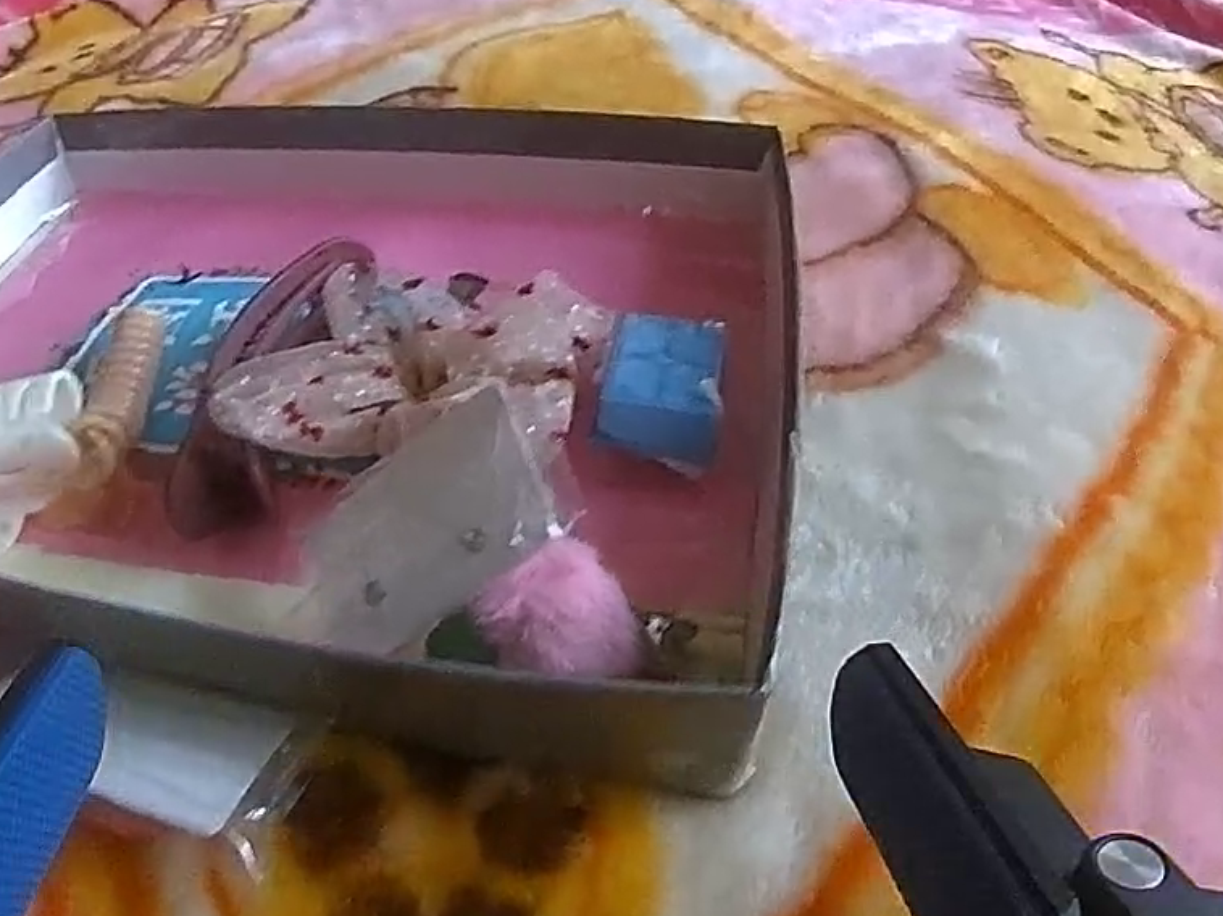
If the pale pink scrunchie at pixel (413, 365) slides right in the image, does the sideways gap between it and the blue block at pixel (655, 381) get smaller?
yes

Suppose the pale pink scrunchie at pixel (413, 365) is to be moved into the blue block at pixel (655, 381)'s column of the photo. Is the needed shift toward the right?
yes

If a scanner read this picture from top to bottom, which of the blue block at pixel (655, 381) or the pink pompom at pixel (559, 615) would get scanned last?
the pink pompom

